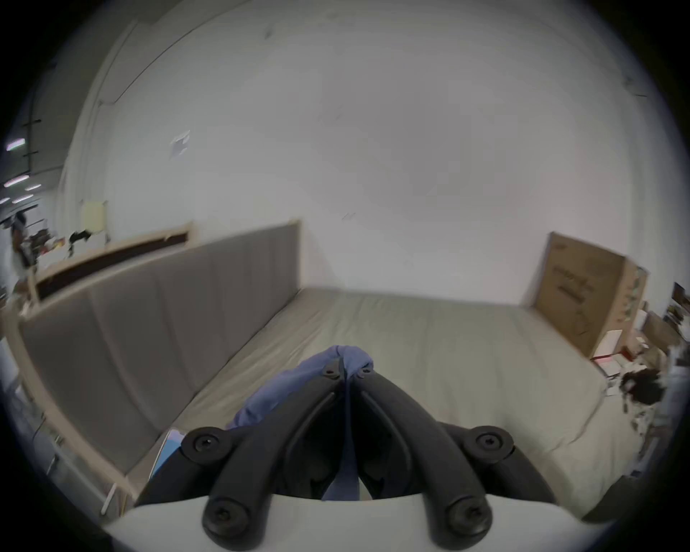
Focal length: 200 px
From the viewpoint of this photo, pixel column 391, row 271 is 42 in away.
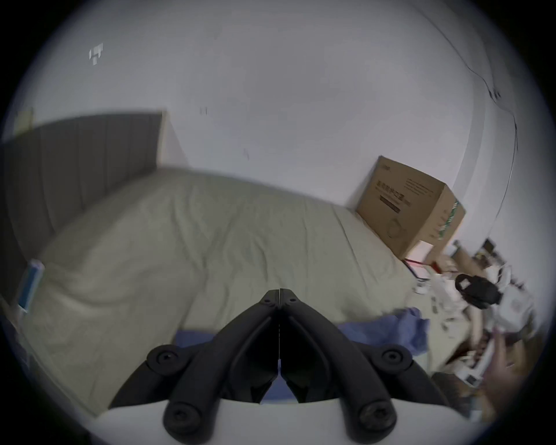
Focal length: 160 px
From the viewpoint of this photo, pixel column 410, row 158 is 41 in away.
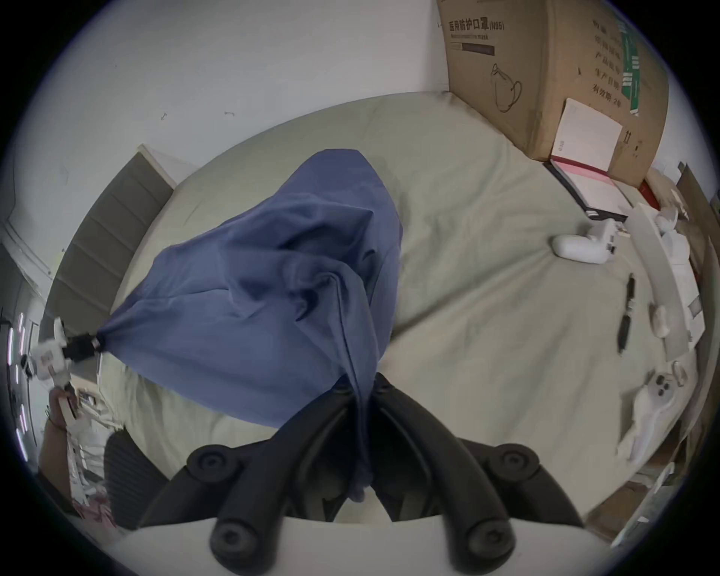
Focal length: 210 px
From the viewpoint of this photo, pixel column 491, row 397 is 6 in away.
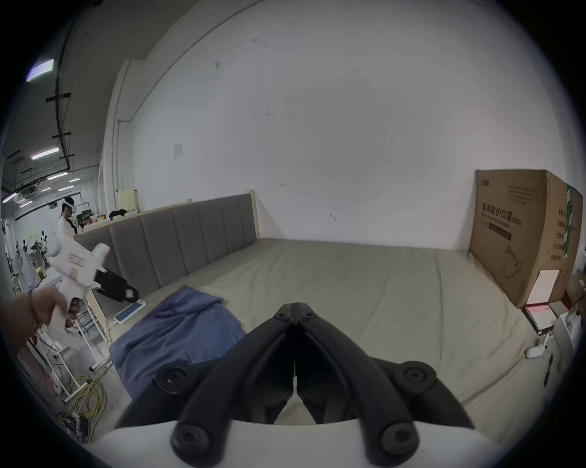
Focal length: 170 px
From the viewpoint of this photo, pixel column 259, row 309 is 20 in away.
